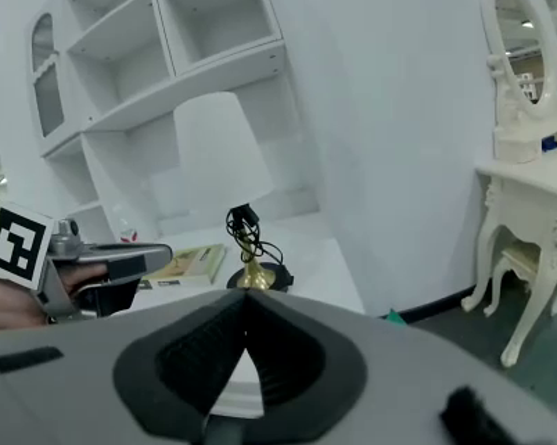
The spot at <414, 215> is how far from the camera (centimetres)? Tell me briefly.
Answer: Maybe 83.8cm.
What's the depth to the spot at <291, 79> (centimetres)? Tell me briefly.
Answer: The camera is 50.5cm from the spot at <291, 79>.
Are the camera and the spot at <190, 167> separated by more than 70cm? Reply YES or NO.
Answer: NO
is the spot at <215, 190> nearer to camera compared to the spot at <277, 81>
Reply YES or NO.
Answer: YES
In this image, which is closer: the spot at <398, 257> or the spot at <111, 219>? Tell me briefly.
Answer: It looks like the spot at <111, 219> is nearer.
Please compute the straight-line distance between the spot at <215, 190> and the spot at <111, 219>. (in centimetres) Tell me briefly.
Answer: approx 58.7cm
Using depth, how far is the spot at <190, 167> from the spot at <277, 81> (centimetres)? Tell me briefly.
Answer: Somewhere around 54.8cm.
